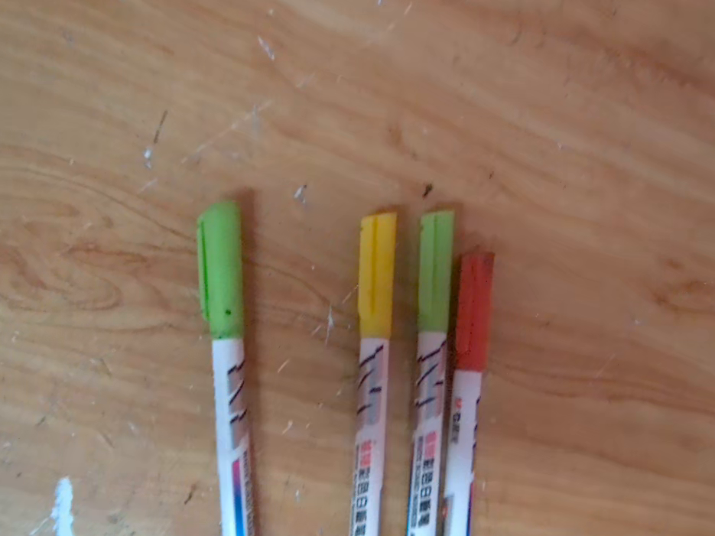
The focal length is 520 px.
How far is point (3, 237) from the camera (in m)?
0.16
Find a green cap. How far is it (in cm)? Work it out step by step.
Location: (219, 224)
Endpoints: (218, 204), (222, 338)
Size in pixels = √((222 - 218)² + (338 - 204)²) = 134 px
True size ≈ 4.1 cm
Depth = focal length · true size / size in pixels = 520 · 4.1 / 134 = 15.9 cm
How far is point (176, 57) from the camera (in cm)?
17.5
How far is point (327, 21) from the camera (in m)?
0.19
